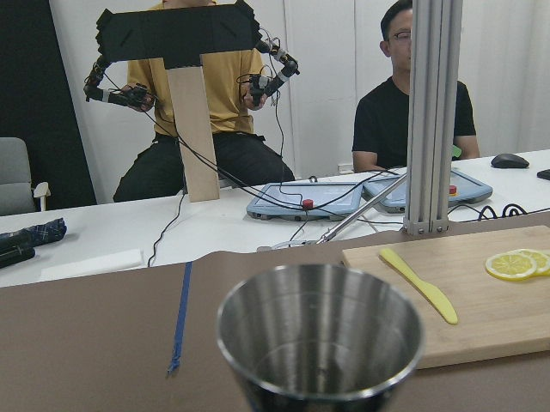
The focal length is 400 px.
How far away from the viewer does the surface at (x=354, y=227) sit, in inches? 38
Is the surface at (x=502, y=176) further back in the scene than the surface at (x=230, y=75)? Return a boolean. false
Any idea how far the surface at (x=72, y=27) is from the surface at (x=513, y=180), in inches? 87
